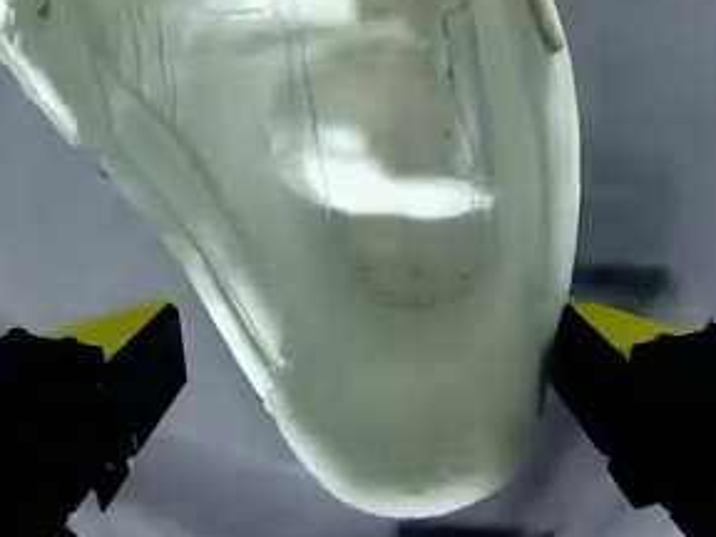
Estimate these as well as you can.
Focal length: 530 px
| camera range to the spot at pixel x=622, y=257 | 194 mm. |
| camera range to the spot at pixel x=210, y=361 | 232 mm. |
| camera range to the spot at pixel x=73, y=155 | 187 mm. |
| camera range to the spot at pixel x=697, y=254 | 192 mm. |
| camera range to the spot at pixel x=481, y=508 | 280 mm. |
| camera range to the spot at pixel x=645, y=137 | 169 mm. |
| the spot at pixel x=53, y=282 depth from viewpoint | 220 mm. |
| est. distance the spot at pixel x=645, y=137 to the spot at pixel x=53, y=282 | 258 mm. |
